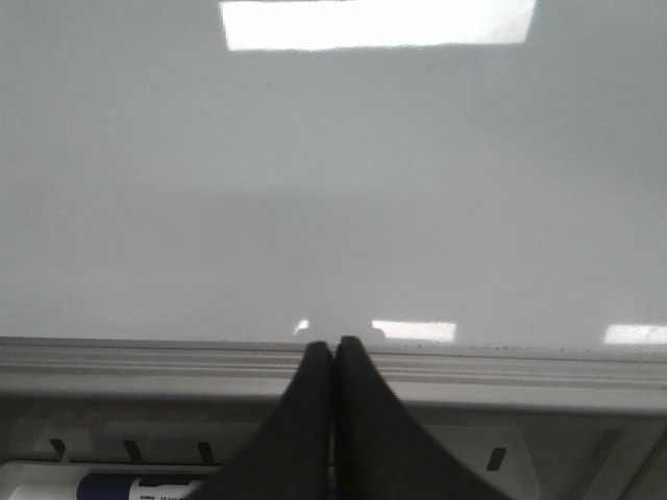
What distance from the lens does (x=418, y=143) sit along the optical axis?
0.18 metres

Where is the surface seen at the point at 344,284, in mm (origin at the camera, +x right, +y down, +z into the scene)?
(2, 16, 180)

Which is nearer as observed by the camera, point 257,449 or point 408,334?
point 257,449

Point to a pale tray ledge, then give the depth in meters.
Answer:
(541, 396), 0.168 meters

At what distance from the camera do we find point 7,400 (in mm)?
171

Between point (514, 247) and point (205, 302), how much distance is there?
11.1 centimetres

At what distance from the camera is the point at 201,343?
0.577 feet

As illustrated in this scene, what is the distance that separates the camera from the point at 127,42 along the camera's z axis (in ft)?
0.60

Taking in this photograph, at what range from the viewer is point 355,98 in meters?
0.18

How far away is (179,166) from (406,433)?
136 mm

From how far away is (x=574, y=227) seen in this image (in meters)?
0.18

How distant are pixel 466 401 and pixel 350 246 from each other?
0.209 ft

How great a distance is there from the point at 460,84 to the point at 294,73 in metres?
0.06

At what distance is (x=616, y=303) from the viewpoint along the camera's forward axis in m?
0.18

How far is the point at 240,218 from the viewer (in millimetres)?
181

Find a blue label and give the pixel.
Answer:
[125,488]

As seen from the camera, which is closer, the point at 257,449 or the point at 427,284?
the point at 257,449

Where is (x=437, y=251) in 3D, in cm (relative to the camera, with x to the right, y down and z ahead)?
(3.5, 0.4, 18.1)
